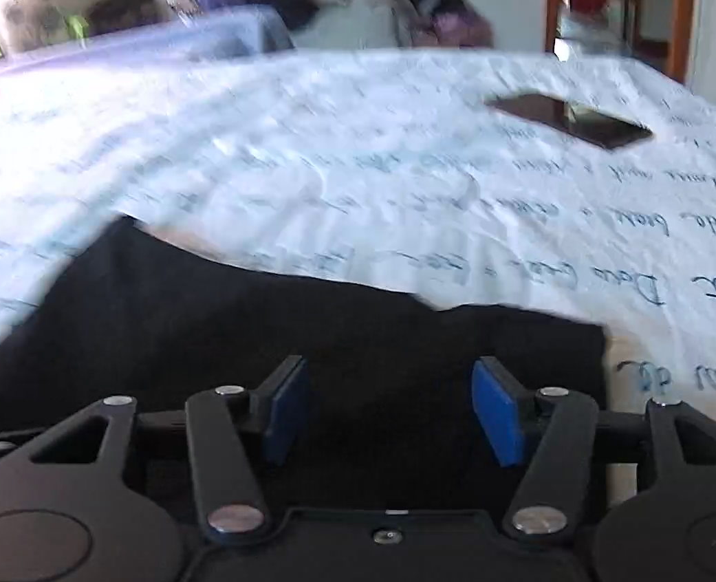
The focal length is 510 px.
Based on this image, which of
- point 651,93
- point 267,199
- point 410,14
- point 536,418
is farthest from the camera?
point 410,14

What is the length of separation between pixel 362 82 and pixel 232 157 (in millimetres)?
225

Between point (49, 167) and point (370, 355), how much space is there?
0.457 meters

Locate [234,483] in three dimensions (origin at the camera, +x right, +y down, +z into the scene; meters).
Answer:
(-0.017, 0.027, 0.066)

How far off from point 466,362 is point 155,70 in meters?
0.830

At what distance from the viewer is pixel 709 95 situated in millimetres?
1058

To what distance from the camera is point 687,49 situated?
3.832ft

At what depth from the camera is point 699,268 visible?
229mm

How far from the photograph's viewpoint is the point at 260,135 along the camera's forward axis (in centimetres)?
44.9

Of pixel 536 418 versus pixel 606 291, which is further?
pixel 606 291

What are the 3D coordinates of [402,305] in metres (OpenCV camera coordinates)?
(0.017, 0.006, 0.201)

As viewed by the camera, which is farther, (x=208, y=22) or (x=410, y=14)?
(x=410, y=14)

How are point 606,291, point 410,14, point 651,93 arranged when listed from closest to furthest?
point 606,291
point 651,93
point 410,14

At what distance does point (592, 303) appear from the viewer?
22.3 centimetres

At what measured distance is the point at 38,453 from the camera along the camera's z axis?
7.0cm

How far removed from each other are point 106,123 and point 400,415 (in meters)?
0.572

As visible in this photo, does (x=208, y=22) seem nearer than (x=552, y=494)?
No

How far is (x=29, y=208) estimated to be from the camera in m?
0.385

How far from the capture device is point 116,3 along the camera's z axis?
2434 mm

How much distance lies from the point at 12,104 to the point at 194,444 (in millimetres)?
1024

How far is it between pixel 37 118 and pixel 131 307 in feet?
2.096

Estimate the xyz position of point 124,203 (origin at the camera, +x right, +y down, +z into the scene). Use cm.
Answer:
(-18.3, -6.5, 36.7)

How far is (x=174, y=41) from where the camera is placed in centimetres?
116.4
